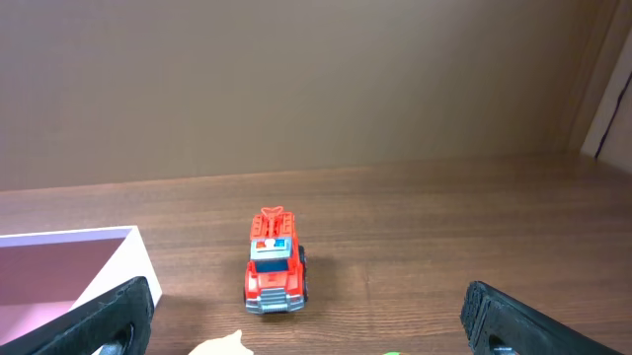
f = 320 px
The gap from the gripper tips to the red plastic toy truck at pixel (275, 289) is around 21.8 cm.
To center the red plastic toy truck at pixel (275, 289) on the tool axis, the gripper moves 3.7 cm left and 14.9 cm down.
